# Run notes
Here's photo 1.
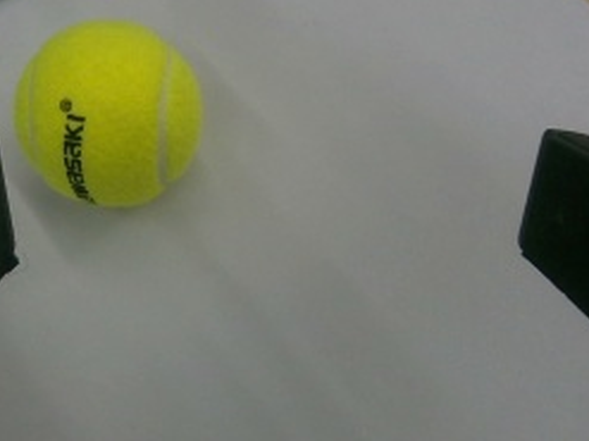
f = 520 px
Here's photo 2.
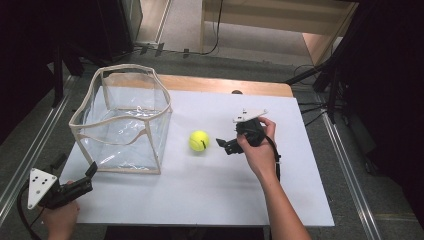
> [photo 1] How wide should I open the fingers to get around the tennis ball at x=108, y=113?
It measures about 6.2 centimeters.
